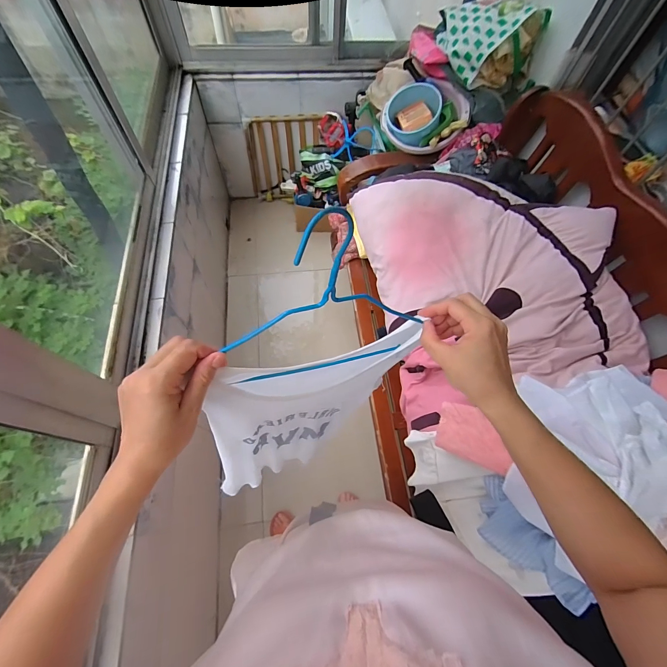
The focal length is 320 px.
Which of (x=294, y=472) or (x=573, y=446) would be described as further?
(x=294, y=472)

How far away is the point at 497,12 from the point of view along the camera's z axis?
1152mm

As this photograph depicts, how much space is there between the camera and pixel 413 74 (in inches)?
52.64

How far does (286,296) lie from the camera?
6.375 ft

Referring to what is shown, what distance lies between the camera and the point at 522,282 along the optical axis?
2.788 ft

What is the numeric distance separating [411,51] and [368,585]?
1794mm

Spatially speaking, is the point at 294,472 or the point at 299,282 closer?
the point at 294,472

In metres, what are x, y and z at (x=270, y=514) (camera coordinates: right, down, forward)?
(-0.248, 0.718, 1.234)

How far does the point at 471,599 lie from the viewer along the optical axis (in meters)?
0.218

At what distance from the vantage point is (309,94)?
153.7 cm

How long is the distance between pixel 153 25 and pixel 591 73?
1605 millimetres

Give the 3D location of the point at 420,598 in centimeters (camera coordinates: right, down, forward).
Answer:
(6.3, 19.2, 22.5)

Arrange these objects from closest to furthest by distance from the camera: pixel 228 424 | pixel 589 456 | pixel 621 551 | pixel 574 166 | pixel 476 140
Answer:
1. pixel 621 551
2. pixel 228 424
3. pixel 589 456
4. pixel 574 166
5. pixel 476 140

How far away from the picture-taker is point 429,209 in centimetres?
94.4

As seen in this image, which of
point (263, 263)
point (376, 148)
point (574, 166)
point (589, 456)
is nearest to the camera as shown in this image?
point (589, 456)

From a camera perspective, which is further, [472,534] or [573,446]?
[472,534]

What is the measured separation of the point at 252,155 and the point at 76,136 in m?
1.210

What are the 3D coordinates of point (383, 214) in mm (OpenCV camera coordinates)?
(162, -383, 1053)

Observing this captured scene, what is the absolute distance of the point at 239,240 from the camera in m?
1.878

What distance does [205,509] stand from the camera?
1025mm

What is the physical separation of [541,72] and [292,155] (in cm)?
113.0

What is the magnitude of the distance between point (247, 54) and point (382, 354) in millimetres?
1691

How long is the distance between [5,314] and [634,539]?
2.529 metres
